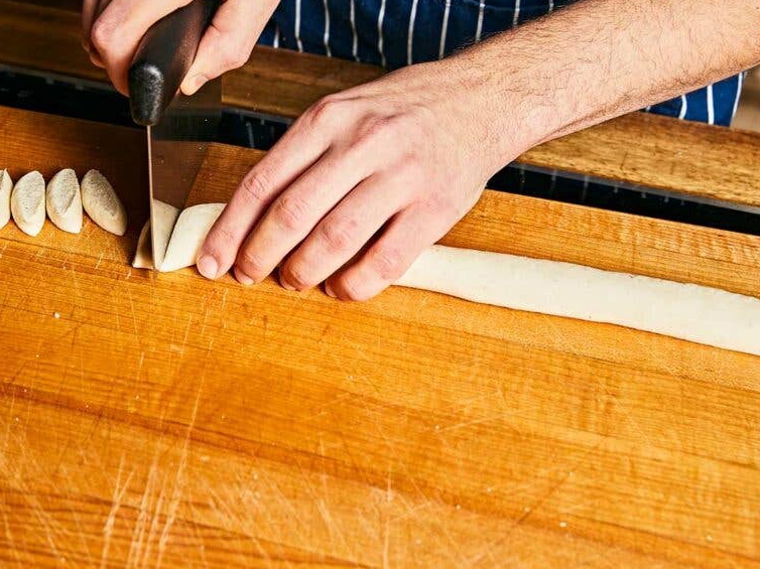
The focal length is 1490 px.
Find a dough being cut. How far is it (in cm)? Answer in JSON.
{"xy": [159, 236], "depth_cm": 75.0}
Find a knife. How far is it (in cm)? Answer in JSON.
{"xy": [172, 111], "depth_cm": 73.9}
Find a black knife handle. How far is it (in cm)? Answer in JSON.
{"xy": [166, 58], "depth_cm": 67.3}
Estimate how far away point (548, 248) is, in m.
0.80
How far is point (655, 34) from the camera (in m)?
0.77
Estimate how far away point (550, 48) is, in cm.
76.3
